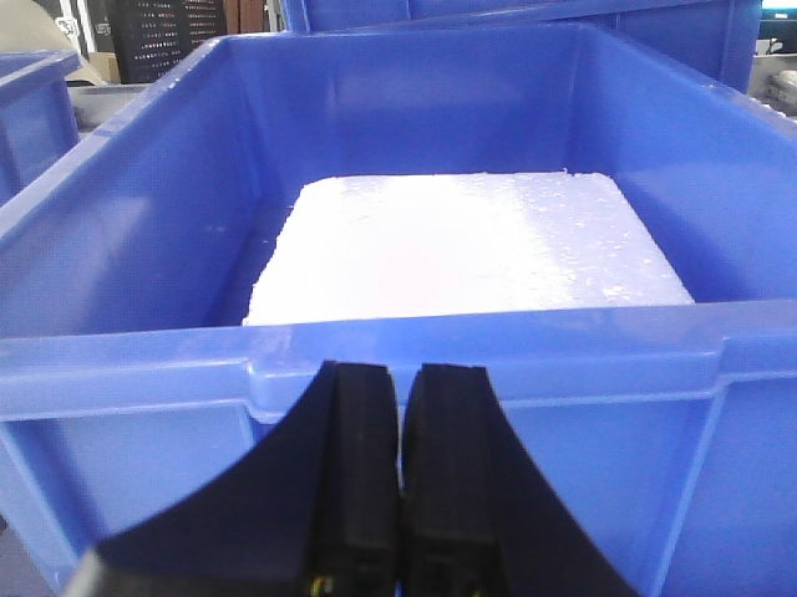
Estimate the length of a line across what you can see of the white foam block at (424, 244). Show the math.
Real size ≈ 24.1 cm
Opposite edges: (273, 252), (649, 233)
Apparent size = √((649 − 273)² + (252 − 233)²) = 376 px
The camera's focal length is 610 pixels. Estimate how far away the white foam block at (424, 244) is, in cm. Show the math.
Depth = focal length × real size / apparent size = 610 × 24.1 / 376 = 39.1 cm
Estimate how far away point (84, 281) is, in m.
0.274
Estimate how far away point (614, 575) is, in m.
0.066
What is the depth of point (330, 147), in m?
0.601
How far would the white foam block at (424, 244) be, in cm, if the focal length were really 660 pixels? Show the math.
Depth = focal length × real size / apparent size = 660 × 24.1 / 376 = 42.3 cm
